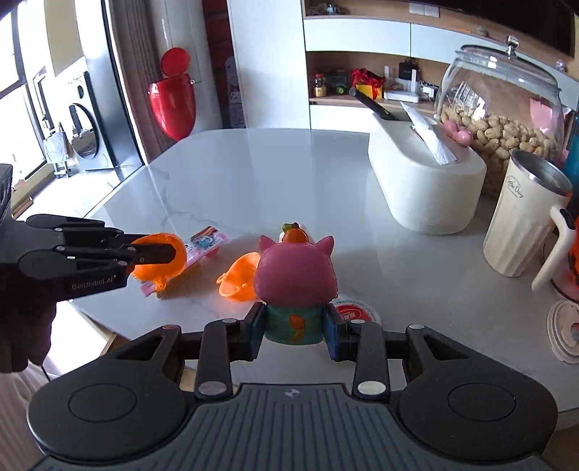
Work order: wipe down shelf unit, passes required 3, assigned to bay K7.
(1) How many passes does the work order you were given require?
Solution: 3 passes
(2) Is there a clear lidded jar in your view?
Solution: Yes, there is a clear jar with a lid.
(3) Between the counter @ (271, 170) and the pink toy @ (295, 279), what's the distance? [cm] Tell me briefly.
Solution: 39.7 cm or so.
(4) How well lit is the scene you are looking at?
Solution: Brightly lit
(5) Estimate the distance between the camera and pixel (288, 142). [cm] Tell me briefly.
Solution: Looks like 57.5 cm.
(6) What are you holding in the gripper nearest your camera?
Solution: A pink object with two pointed ears
